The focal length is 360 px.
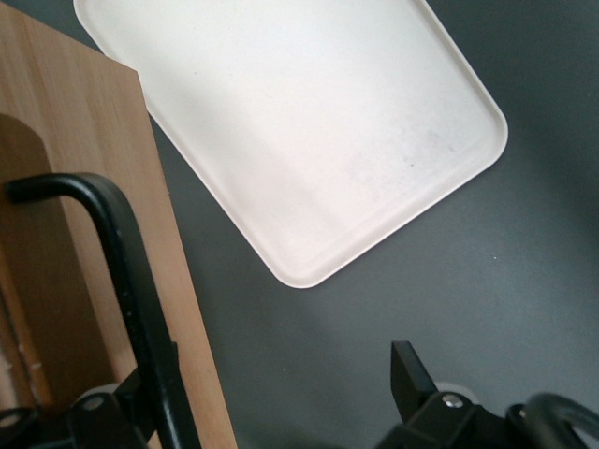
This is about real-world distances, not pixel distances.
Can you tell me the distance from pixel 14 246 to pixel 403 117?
32.2cm

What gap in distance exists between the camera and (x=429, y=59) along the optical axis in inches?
13.27

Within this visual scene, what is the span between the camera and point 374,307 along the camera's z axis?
387 mm

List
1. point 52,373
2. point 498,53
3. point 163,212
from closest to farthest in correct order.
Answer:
point 52,373, point 163,212, point 498,53

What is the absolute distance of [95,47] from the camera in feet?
1.208

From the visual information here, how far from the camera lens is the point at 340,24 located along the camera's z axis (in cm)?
34.0

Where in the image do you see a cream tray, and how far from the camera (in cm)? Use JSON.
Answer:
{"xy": [309, 122], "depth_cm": 35.8}

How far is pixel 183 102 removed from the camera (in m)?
0.366

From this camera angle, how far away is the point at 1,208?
110 millimetres

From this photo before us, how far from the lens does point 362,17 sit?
1.104 feet

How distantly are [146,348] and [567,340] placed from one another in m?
0.424

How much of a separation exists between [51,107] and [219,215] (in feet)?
0.822

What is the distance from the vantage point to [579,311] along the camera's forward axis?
1.197 ft

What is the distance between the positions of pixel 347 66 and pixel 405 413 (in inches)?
12.33

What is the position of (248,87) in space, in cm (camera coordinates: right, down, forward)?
(-5.5, -13.7, 35.8)

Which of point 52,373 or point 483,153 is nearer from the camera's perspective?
point 52,373

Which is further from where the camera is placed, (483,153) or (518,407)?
(483,153)

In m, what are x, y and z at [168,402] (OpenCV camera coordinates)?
(-0.042, 0.055, 0.111)
